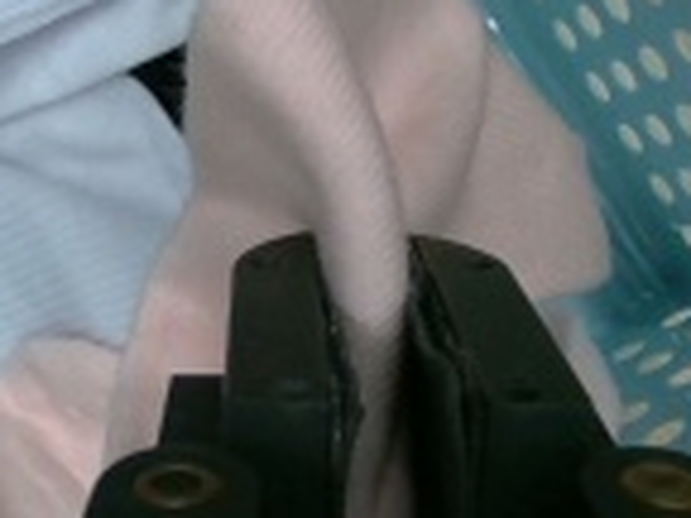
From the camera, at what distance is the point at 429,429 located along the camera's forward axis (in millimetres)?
88

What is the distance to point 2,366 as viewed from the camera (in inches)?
10.14

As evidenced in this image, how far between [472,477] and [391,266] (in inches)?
1.00

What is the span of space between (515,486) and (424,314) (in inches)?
0.88

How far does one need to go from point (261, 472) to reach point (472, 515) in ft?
0.052

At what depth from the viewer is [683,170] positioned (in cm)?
24.6

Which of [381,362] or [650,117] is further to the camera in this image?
[650,117]

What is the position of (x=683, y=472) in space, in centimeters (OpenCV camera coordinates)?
(2.3, 1.5, 7.4)

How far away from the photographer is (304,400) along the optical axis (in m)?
0.077

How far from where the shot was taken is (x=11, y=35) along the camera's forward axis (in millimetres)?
234

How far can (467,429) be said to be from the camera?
79 millimetres

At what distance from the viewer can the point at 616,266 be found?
28.7 centimetres

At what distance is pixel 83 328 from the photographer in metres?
0.244

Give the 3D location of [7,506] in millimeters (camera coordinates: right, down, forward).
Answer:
(-81, 59, 246)

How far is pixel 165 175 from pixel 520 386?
0.625ft

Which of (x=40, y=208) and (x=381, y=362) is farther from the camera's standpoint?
(x=40, y=208)

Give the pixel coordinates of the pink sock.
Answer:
(371, 64)
